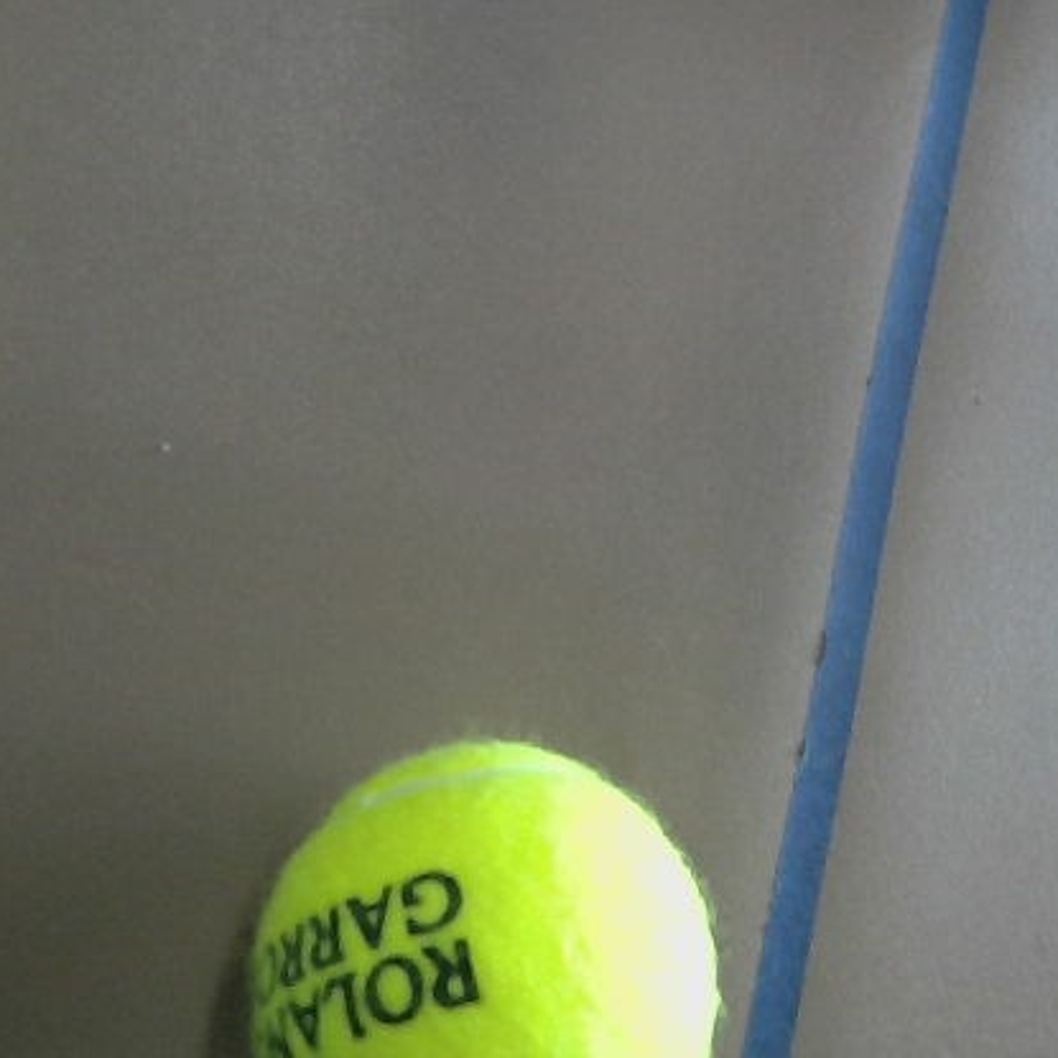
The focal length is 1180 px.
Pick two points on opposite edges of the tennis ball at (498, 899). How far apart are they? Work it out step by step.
Actual span ≈ 6.3 cm
Edge pixels: (268, 899), (704, 899)
Apparent span = 704 − 268 = 436 px
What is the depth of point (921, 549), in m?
0.25
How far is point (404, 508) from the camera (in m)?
0.22
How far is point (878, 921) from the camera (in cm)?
23.6
